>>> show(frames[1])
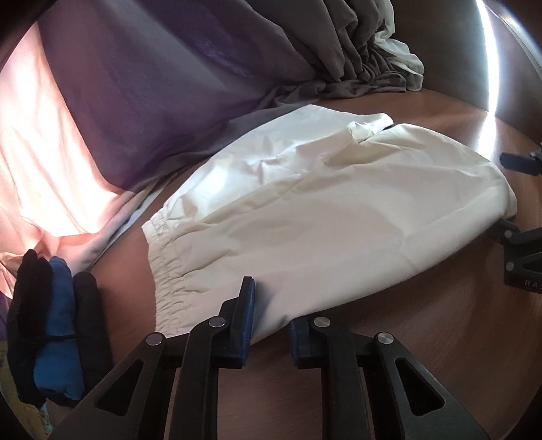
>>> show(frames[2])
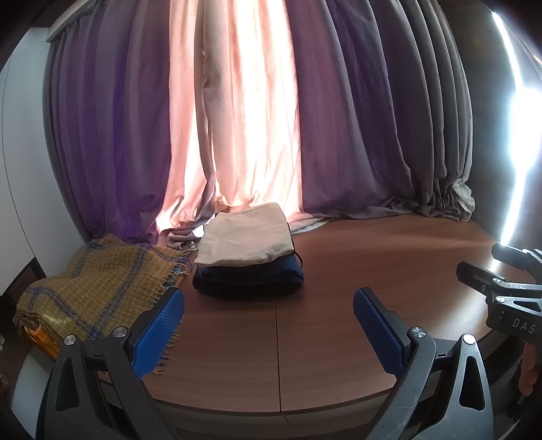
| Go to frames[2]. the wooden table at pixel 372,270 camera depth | 51 centimetres. |
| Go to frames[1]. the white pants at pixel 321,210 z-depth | 18 centimetres. |
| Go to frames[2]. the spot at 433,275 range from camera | 44 centimetres. |
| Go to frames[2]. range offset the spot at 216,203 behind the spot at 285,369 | 34 centimetres. |
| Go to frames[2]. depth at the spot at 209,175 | 59 centimetres. |
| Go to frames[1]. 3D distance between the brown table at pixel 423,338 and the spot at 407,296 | 4 centimetres. |
